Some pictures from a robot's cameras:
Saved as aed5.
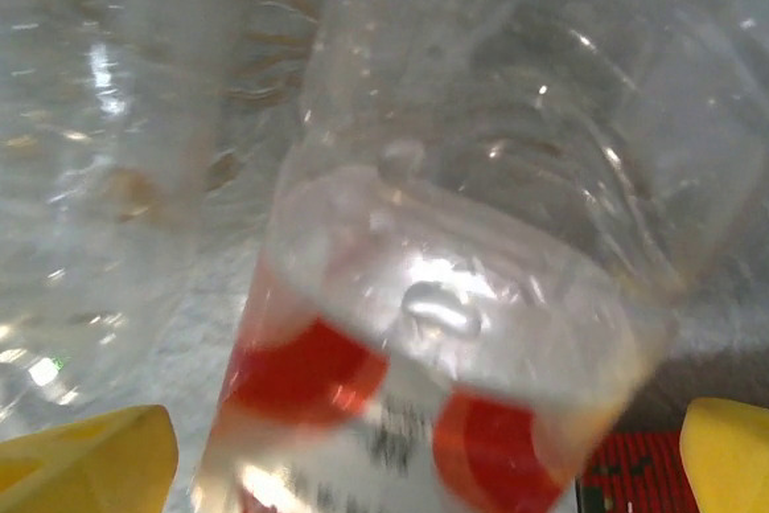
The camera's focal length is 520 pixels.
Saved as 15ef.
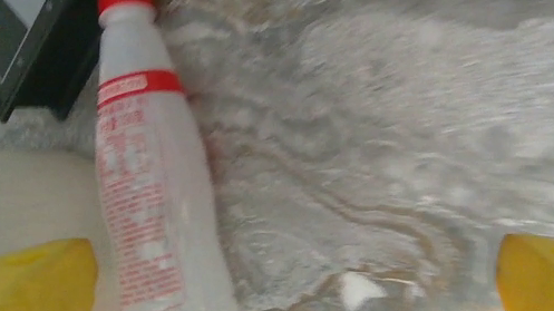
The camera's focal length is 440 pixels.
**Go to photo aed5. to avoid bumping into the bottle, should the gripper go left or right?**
Left.

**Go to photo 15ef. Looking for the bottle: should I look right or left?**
Left.

